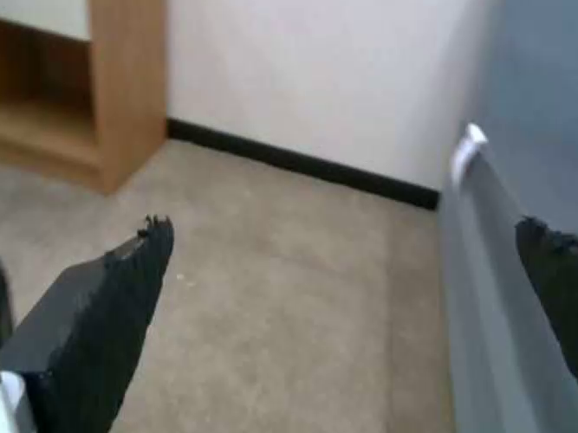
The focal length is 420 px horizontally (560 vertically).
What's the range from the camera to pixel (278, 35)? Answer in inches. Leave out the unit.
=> 44.7
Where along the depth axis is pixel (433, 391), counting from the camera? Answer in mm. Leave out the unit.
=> 737
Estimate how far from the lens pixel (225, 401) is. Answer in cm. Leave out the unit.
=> 67.0
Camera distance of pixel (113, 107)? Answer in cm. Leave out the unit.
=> 100.1
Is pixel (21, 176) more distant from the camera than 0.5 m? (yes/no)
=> yes
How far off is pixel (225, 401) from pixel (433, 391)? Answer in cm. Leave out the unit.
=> 36.6
